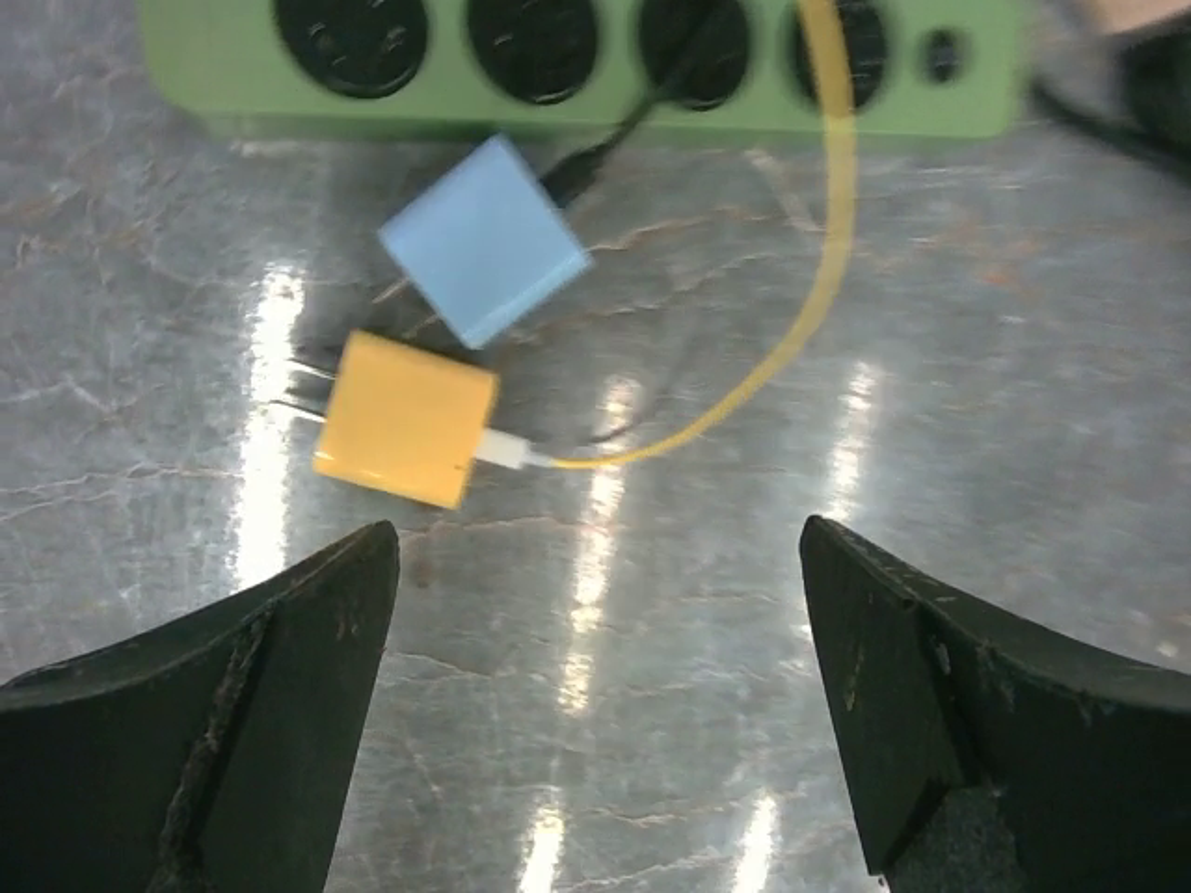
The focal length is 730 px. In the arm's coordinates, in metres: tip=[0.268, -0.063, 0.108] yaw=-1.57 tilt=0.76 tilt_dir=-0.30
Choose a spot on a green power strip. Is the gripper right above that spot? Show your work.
Green power strip: pixel (559, 66)
Going straight down, the gripper lands at: (528, 468)
Gap right in the picture ≈ 0.006 m
Gap up in the picture ≈ 0.111 m
Picture right, in the arm's axes = (cos(yaw), sin(yaw)) = (cos(-1.57), sin(-1.57)) = (0.001, -1.000)
Picture up, in the arm's axes = (-sin(yaw), cos(yaw)) = (1.000, 0.001)
Move = gap right × picture right + gap up × picture up = 0.006 × (0.001, -1.000) + 0.111 × (1.000, 0.001) = (0.111, -0.006) m
Goal = tip + move = (0.268, -0.063) + (0.111, -0.006) = (0.379, -0.069) m
Length of the move = √(0.111² + (-0.006)²) = 0.111 m
Lined up (within 0.02 m)? 0.111 ≥ 0.02, so no
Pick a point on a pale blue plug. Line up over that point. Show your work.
Pale blue plug: pixel (484, 240)
Going straight down, the gripper lands at: (528, 468)
Gap right in the picture ≈ -0.014 m
Gap up in the picture ≈ 0.066 m
Picture right, in the arm's axes = (cos(yaw), sin(yaw)) = (cos(-1.57), sin(-1.57)) = (0.001, -1.000)
Picture up, in the arm's axes = (-sin(yaw), cos(yaw)) = (1.000, 0.001)
Move = gap right × picture right + gap up × picture up = -0.014 × (0.001, -1.000) + 0.066 × (1.000, 0.001) = (0.066, 0.014) m
Goal = tip + move = (0.268, -0.063) + (0.066, 0.014) = (0.334, -0.049) m
Length of the move = √(0.066² + 0.014²) = 0.067 m
Lined up to begin with (within 0.02 m)? 0.067 ≥ 0.02, so no
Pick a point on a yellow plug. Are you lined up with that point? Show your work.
Yellow plug: pixel (404, 419)
Going straight down, the gripper lands at: (528, 468)
Gap right in the picture ≈ -0.037 m
Gap up in the picture ≈ 0.018 m
Picture right, in the arm's axes = (cos(yaw), sin(yaw)) = (cos(-1.57), sin(-1.57)) = (0.001, -1.000)
Picture up, in the arm's axes = (-sin(yaw), cos(yaw)) = (1.000, 0.001)
Move = gap right × picture right + gap up × picture up = -0.037 × (0.001, -1.000) + 0.018 × (1.000, 0.001) = (0.018, 0.037) m
Goal = tip + move = (0.268, -0.063) + (0.018, 0.037) = (0.286, -0.026) m
Length of the move = √(0.018² + 0.037²) = 0.041 m
Lined up (within 0.02 m)? 0.041 ≥ 0.02, so no
